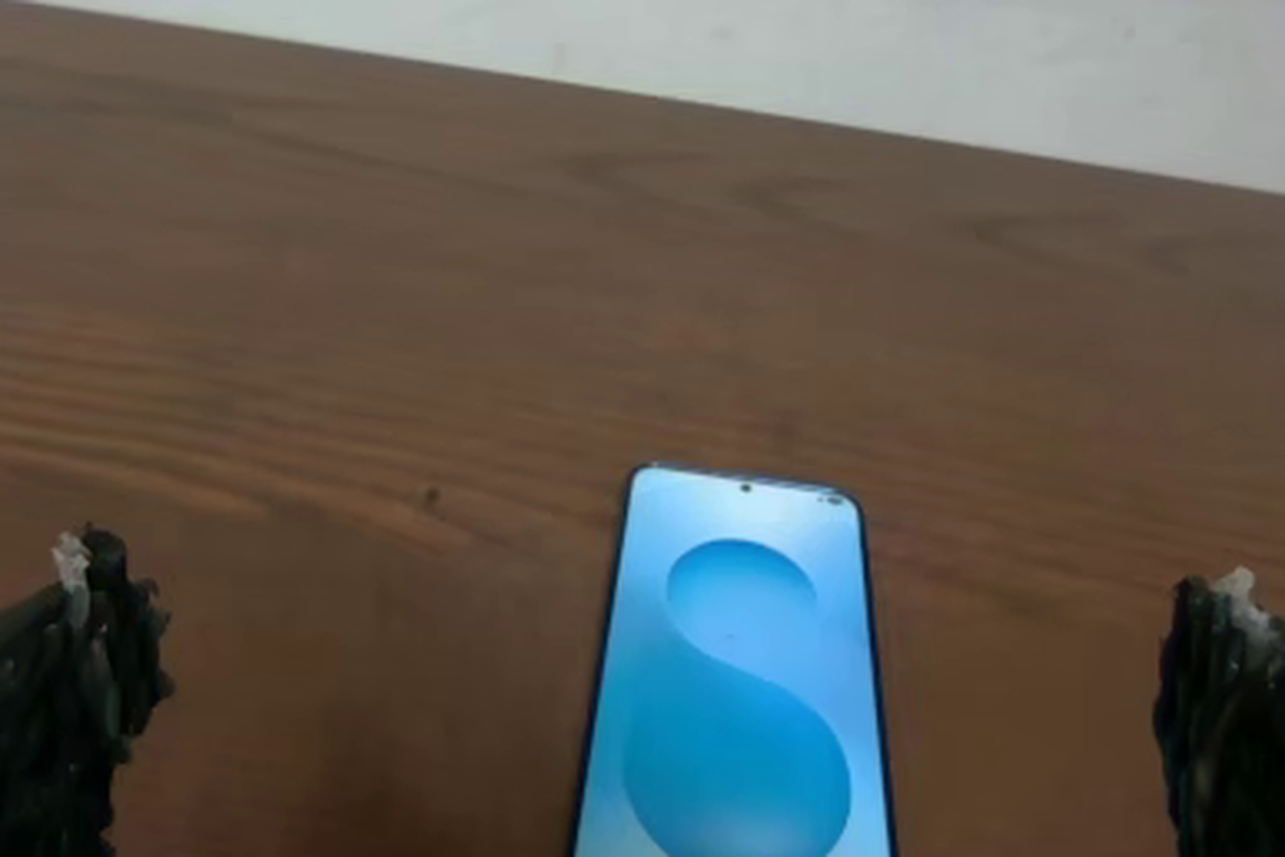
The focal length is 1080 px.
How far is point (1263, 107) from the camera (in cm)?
60.2
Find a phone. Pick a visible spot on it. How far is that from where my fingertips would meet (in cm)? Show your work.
Where the fingertips would meet: pixel (654, 652), depth ≈ 9.5 cm
Phone: pixel (735, 745), depth ≈ 26.4 cm
Ahead = object depth − fingertip depth = 26.4 − 9.5 = 16.9 cm
Right of the fingertips ≈ 1.8 cm
Down from the fingertips ≈ 8.3 cm
Total distance = √(ahead² + right² + down²) = √(16.9² + 1.8² + 8.3²) = 18.9 cm
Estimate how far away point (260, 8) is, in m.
0.594
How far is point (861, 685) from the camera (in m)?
0.282
